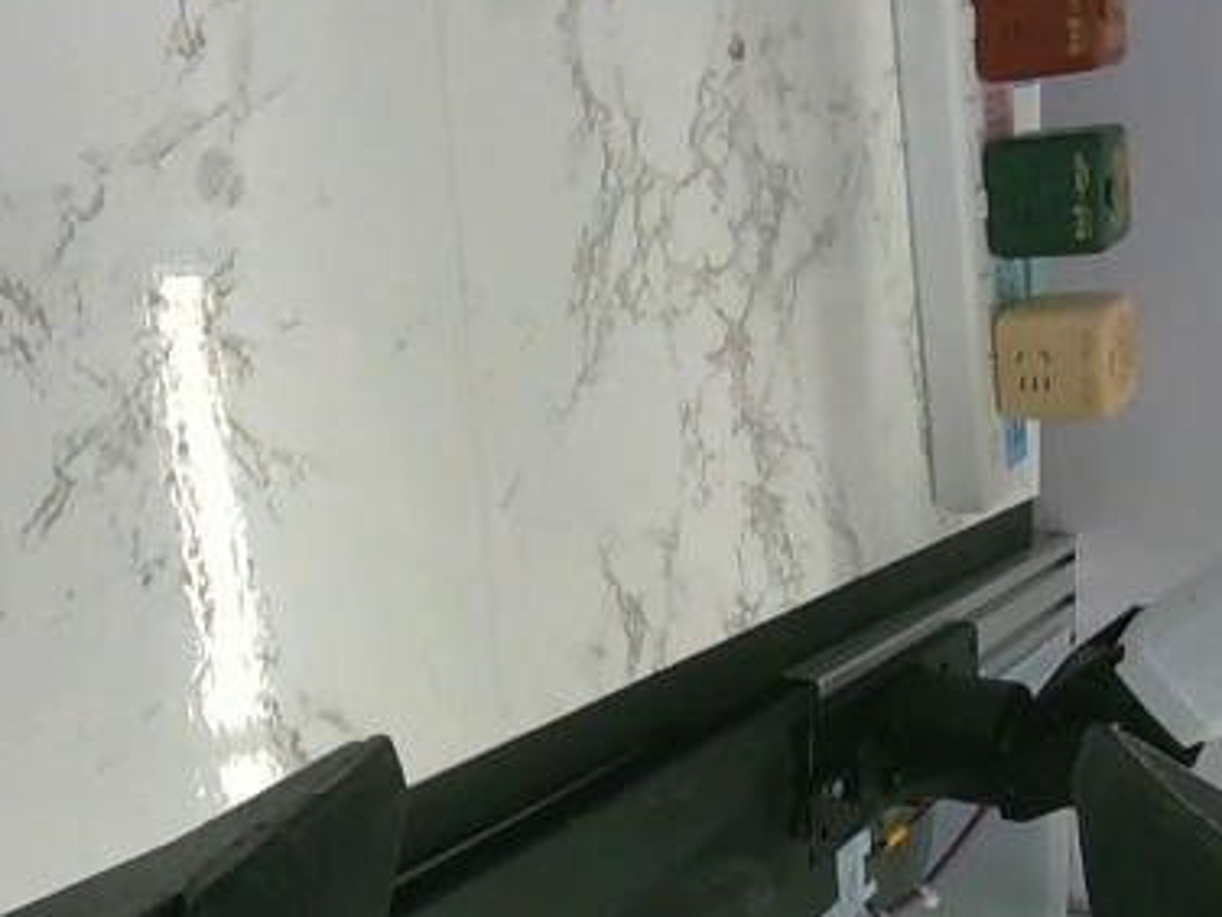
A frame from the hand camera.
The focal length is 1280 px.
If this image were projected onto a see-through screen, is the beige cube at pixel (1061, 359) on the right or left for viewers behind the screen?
left

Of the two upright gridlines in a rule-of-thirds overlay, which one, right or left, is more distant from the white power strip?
left

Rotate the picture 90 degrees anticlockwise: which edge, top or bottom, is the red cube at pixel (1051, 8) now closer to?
top

